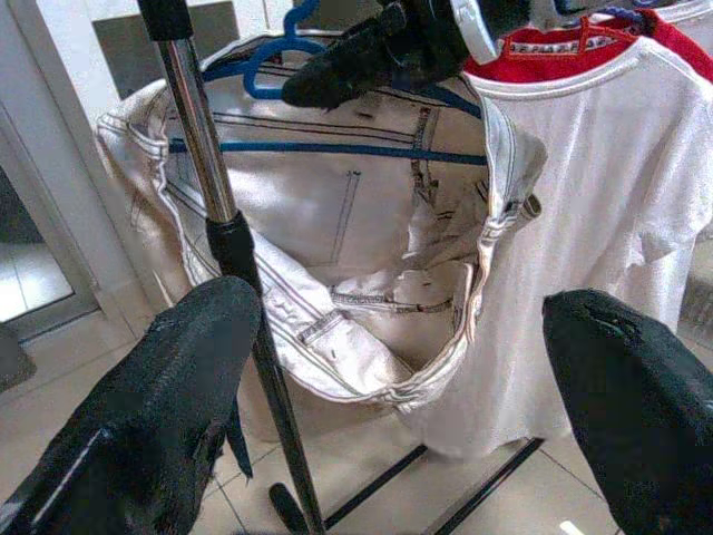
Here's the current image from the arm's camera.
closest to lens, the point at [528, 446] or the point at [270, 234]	The point at [270, 234].
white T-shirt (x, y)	[602, 223]
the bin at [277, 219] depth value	Not in this picture.
